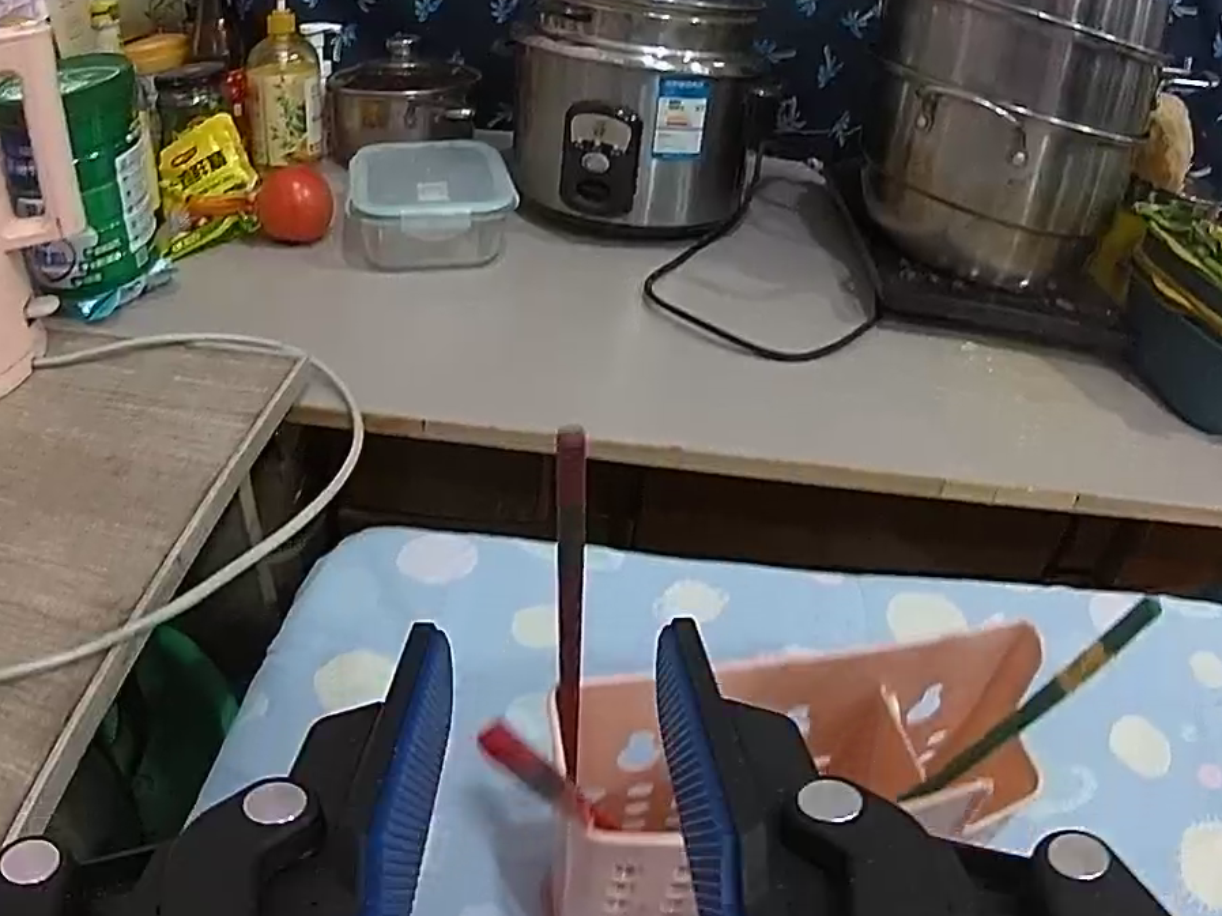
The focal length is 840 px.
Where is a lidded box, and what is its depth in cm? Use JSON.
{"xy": [430, 203], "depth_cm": 69.7}
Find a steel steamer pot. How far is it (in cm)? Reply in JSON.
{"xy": [1019, 101], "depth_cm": 57.7}
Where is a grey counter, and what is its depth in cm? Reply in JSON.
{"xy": [686, 360], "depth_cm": 63.8}
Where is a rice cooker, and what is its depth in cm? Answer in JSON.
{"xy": [638, 94], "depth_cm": 70.4}
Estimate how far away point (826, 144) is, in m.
1.042
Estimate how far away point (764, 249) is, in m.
0.824
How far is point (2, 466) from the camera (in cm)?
44.4
